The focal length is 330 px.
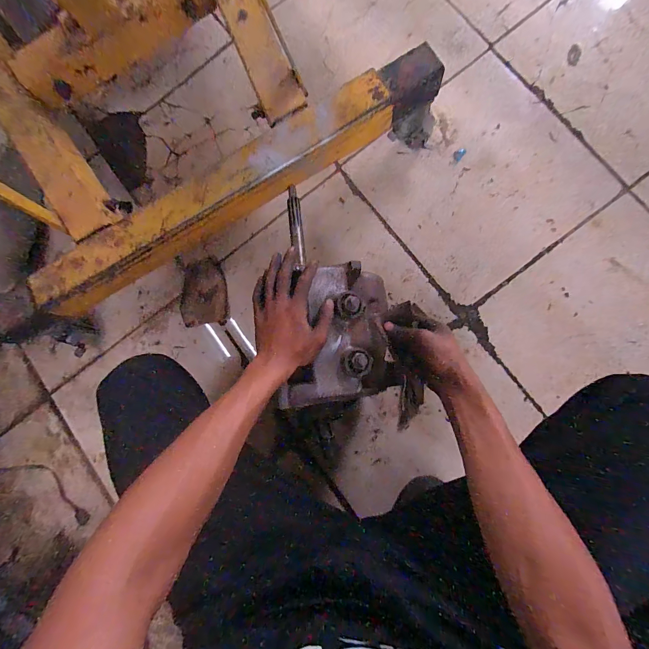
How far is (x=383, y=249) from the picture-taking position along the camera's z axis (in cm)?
67.6

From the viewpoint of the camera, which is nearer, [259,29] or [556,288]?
[259,29]

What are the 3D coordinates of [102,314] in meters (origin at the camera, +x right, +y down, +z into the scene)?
(-0.478, -0.021, 0.700)

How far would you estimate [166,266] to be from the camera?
0.714m

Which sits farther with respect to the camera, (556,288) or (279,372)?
(556,288)

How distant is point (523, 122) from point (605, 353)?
1.577ft

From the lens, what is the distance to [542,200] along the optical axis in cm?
63.9

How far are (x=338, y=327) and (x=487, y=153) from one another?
51.3cm

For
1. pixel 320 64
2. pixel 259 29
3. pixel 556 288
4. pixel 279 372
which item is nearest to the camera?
pixel 279 372

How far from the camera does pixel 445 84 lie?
0.685 m

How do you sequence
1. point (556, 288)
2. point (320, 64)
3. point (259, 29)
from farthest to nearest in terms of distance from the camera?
point (320, 64) > point (556, 288) > point (259, 29)

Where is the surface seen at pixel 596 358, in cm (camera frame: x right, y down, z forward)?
(49.8, 6.2, 59.6)

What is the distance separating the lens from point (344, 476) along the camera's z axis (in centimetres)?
62.3

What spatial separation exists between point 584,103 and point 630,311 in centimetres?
42.8

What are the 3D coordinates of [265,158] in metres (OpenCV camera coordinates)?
(-0.098, -0.276, 0.543)

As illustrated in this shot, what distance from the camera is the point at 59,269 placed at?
0.571 metres

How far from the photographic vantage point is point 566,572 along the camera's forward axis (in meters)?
0.279

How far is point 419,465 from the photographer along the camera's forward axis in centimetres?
63.6

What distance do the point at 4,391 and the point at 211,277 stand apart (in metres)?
0.519

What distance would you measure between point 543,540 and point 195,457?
0.327 m

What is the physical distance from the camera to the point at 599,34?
65.3cm

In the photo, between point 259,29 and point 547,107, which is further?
point 547,107

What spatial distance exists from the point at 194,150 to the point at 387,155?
436mm
